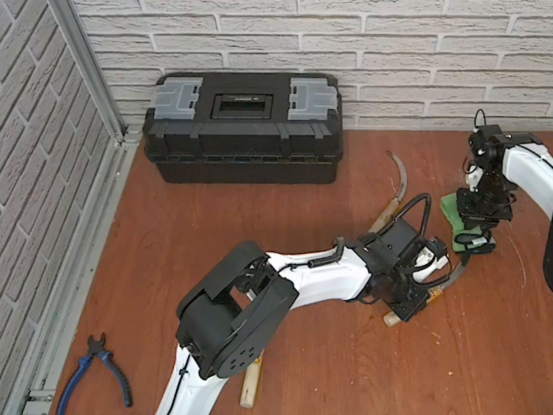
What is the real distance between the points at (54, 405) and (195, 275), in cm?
31.3
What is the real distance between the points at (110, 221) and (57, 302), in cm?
19.1
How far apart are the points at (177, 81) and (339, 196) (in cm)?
43.7
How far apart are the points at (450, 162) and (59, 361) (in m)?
0.903
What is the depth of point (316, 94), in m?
1.058
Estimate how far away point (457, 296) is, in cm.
95.9
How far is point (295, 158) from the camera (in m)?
1.032
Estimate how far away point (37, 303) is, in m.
0.938
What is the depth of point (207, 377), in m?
0.532
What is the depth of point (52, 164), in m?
0.988
